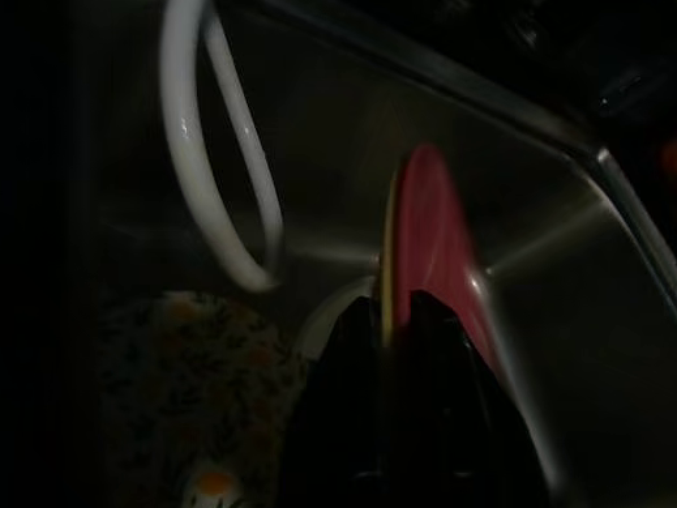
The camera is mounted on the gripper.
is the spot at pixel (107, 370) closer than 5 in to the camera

no

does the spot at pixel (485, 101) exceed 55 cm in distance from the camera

no

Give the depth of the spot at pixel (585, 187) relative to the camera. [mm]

approx. 502 mm

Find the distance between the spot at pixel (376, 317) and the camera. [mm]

approx. 98 mm

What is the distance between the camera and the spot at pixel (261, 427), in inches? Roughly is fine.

approx. 13 in

